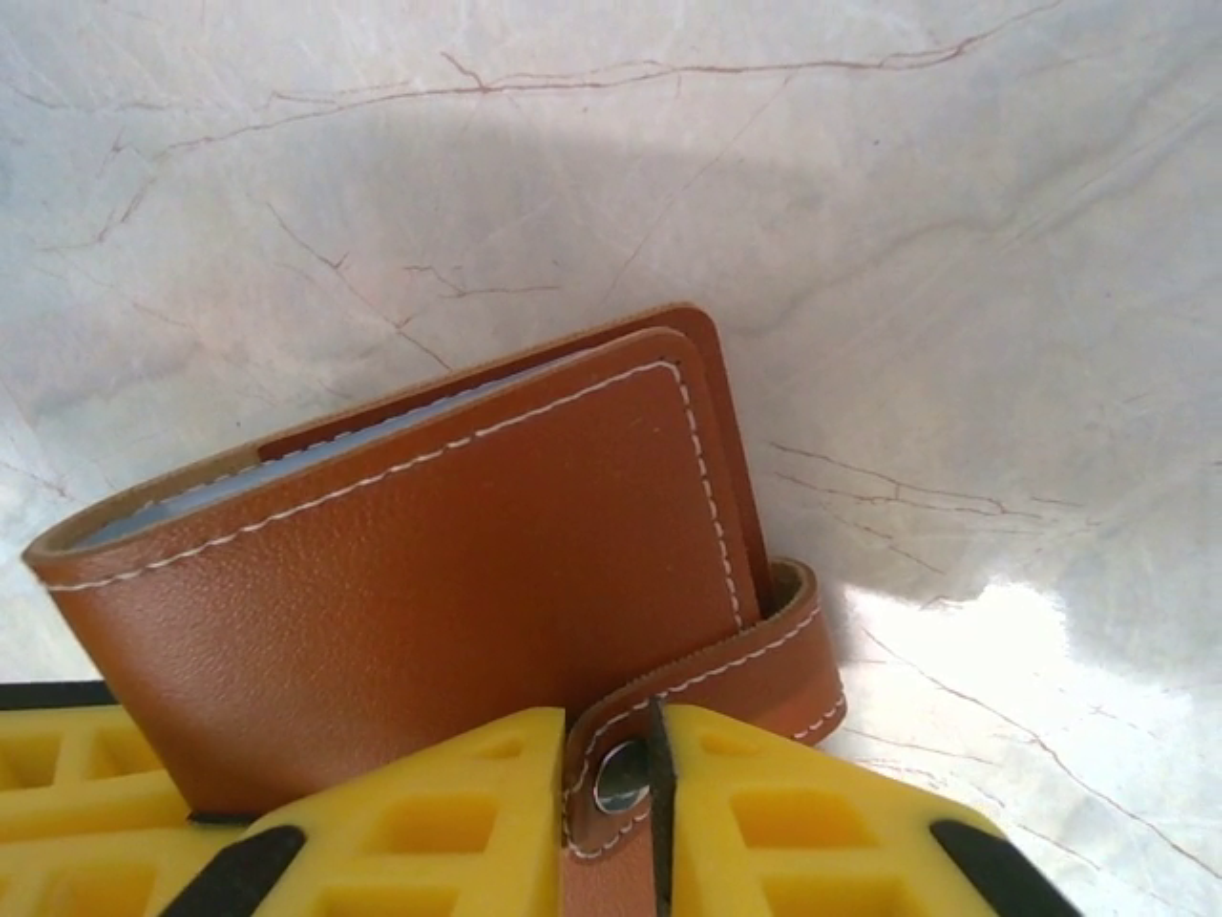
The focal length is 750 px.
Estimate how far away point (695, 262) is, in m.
0.101
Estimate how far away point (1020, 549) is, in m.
0.098
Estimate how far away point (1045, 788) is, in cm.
10.8
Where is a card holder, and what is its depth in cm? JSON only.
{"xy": [430, 562], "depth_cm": 8.0}
